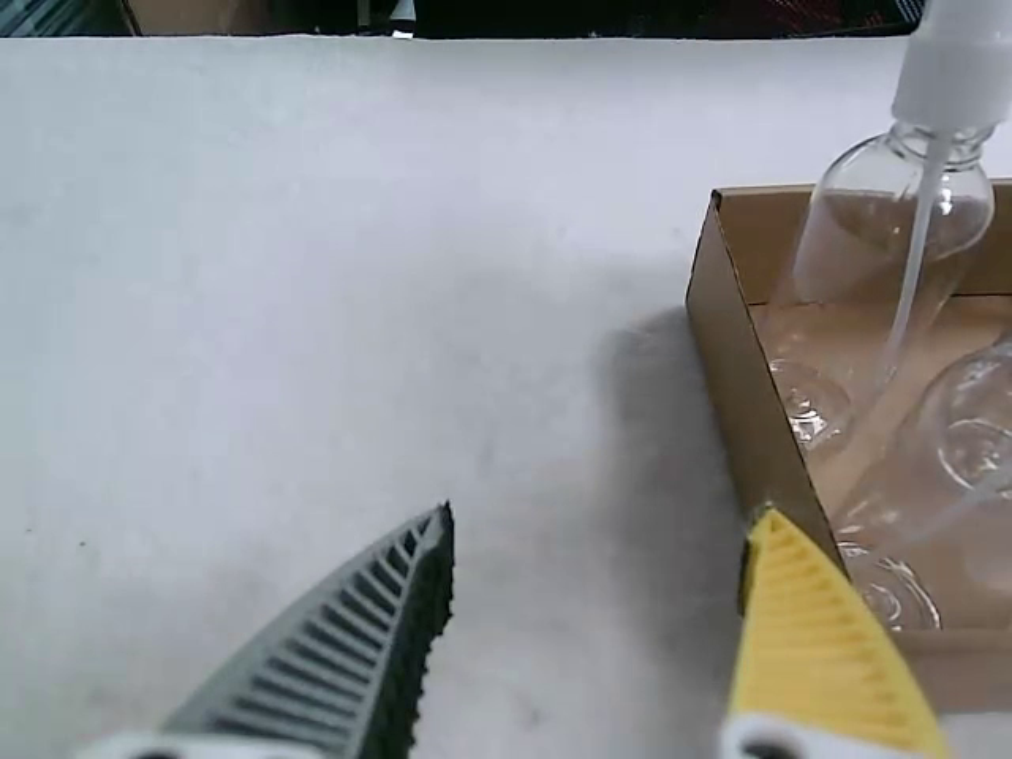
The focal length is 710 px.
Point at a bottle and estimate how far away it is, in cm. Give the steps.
Position in the image: (902, 206)
Opposite edges: (823, 178), (966, 268)
Size in the image = √((966 − 823)² + (268 − 178)²) = 169 px
Real size ≈ 4.4 cm
Distance = focal length × real size / size in the image = 710 × 4.4 / 169 = 18.5 cm
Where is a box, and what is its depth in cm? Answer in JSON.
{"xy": [960, 664], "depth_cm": 17.3}
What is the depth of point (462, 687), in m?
0.210
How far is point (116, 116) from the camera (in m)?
0.407
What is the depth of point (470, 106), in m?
0.406
